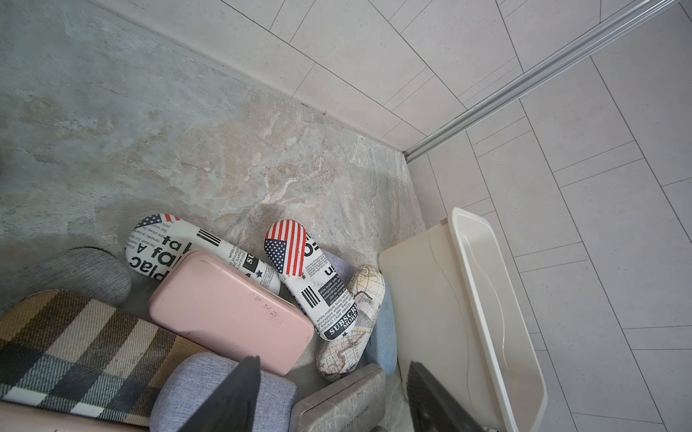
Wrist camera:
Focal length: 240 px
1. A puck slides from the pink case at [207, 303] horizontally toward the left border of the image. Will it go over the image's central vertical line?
No.
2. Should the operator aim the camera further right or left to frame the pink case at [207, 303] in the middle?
Left.
